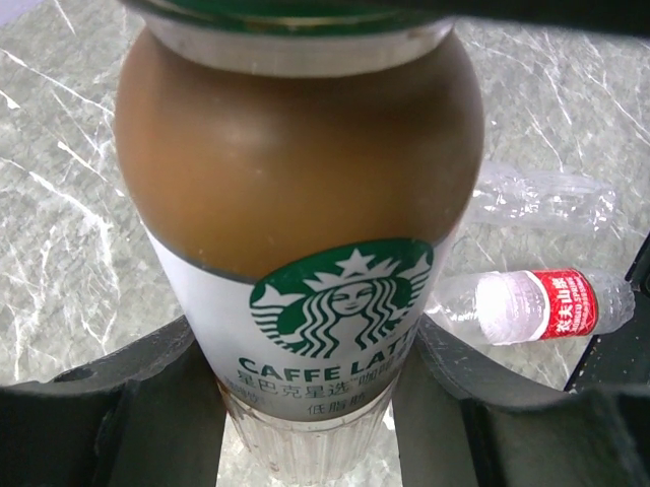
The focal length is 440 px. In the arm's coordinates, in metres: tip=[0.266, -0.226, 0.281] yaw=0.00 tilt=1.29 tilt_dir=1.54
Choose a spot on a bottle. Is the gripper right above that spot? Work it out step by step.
Bottle: at (301, 124)
Going straight down, the gripper lands at: (316, 297)
Error right in the image ~ -0.008 m
Error up in the image ~ -0.009 m (measured parallel to the ground, though from here the point appears above the landing spot)
Image right, in the arm's axes = (cos(yaw), sin(yaw)) = (cos(0.00), sin(0.00)) = (1.000, 0.000)
Image up, in the arm's axes = (-sin(yaw), cos(yaw)) = (0.000, 1.000)
Move = error right * image right + error up * image up = -0.008 * (1.000, 0.000) + (-0.009) * (0.000, 1.000) = (-0.008, -0.009) m
Goal = tip + move = (0.266, -0.226) + (-0.008, -0.009) = (0.258, -0.235) m
Distance to move = sqrt((-0.008)**2 + (-0.009)**2) = 0.012 m
Lined up (within 0.02 m)? 0.012 < 0.02, so yes
